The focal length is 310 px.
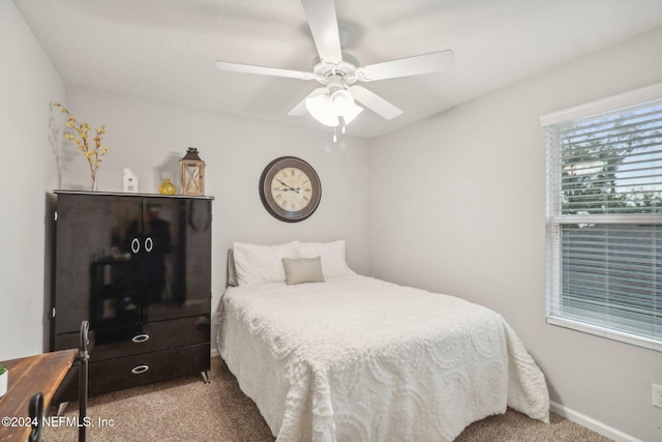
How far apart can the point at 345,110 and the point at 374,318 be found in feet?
4.27

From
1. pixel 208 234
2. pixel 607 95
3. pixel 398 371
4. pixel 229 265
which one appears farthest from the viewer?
pixel 229 265

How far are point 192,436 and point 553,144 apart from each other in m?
3.14

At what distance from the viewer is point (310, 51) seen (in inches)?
80.2

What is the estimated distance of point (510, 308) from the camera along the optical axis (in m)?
2.49

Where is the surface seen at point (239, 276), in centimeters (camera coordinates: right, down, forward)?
(-88, 54, 299)

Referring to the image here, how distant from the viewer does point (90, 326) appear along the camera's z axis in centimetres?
224

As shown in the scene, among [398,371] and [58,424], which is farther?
[58,424]

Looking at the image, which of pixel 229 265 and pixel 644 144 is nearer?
pixel 644 144

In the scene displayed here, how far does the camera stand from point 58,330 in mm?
2146

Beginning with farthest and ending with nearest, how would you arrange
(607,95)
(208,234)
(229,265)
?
(229,265) > (208,234) > (607,95)

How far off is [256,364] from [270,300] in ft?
1.68

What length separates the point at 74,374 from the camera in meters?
2.20

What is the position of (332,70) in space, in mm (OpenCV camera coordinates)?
(9, -862, 1791)

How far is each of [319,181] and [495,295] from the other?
217 cm

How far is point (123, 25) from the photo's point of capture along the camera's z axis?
5.91 feet

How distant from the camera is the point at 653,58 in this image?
1.80 m

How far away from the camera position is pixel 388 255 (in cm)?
379

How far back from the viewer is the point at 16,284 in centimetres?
173

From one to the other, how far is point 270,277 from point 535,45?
2746 mm

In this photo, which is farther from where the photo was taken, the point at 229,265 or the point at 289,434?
the point at 229,265

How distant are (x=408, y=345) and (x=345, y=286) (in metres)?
1.30

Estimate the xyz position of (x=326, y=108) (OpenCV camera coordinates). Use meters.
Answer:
(-0.03, -0.69, 1.89)
